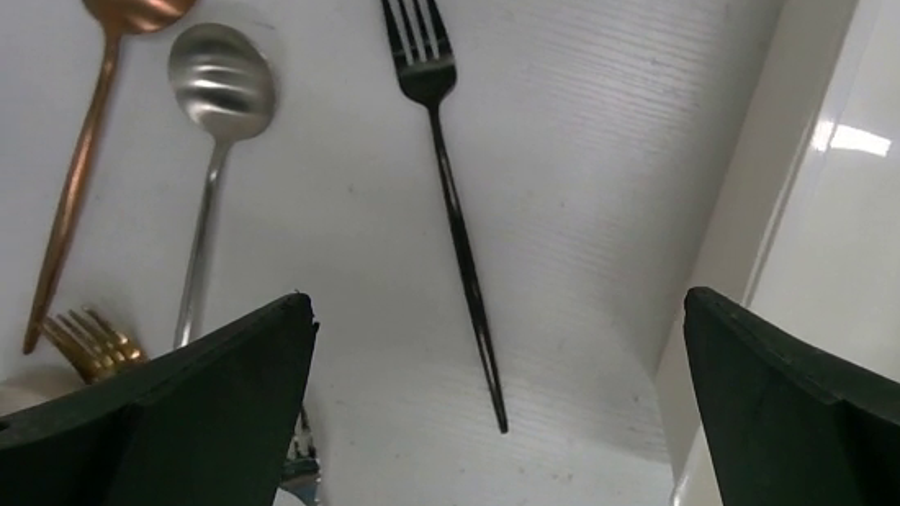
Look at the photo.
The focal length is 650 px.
the dark-handled fork near (421, 48) distance along gripper axis: 6.2 in
the silver spoon distance along gripper axis: 5.5 in
the dark-handled fork near (421, 48) left-right relation to gripper: left
the silver spoon horizontal side vs hand: left
